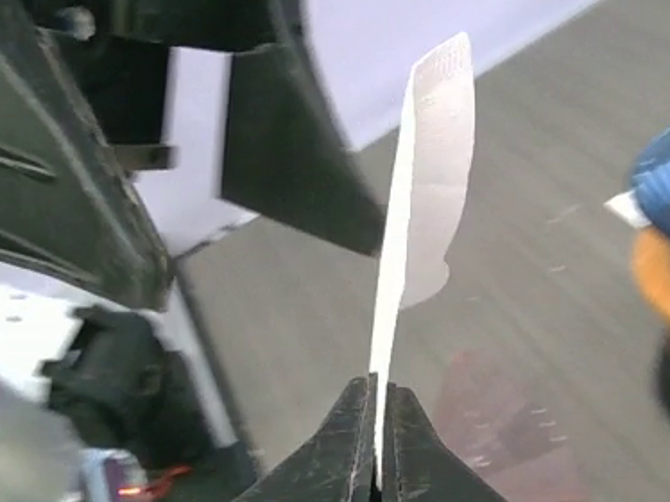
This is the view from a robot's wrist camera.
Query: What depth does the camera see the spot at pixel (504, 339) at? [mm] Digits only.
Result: 532
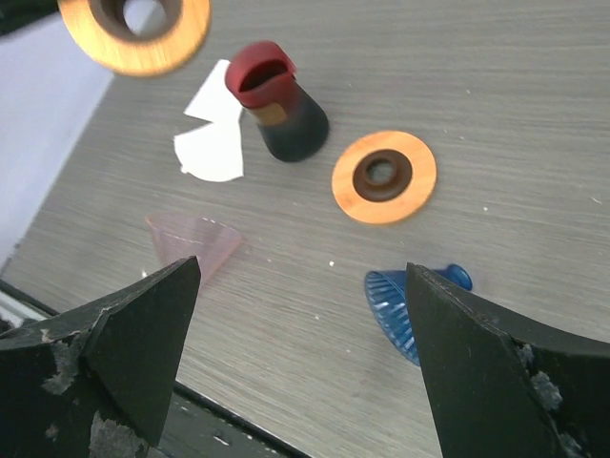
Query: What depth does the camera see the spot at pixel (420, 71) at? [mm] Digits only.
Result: 474
